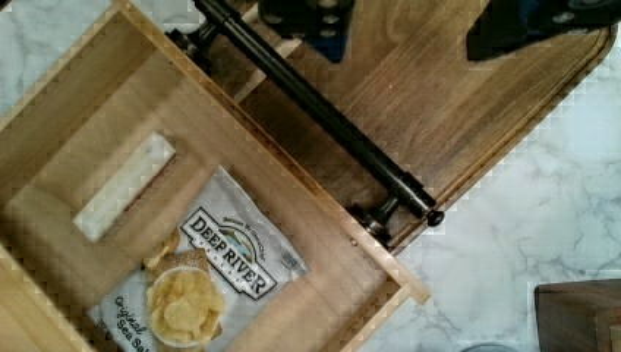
Find the distance between the spot at pixel (397, 223) and the camera. Answer in m.
=> About 0.441 metres
what depth is the spot at pixel (406, 134) at
Answer in m.
=> About 0.451 metres
For this image, is the camera closer to the spot at pixel (196, 62) or not, when compared with the spot at pixel (529, 145)?
=> Yes
So how far away from us is the spot at pixel (277, 118) in this picture (m)?
=> About 0.464 metres
Work out how far the spot at pixel (107, 106) is from the camera's viewpoint. Answer in m.
=> About 0.464 metres
What's the distance to the spot at pixel (380, 275) from the camera position (m)?
=> About 0.428 metres
In the actual world, the spot at pixel (380, 275) is how far from the spot at pixel (107, 106) (m)?
=> About 0.321 metres
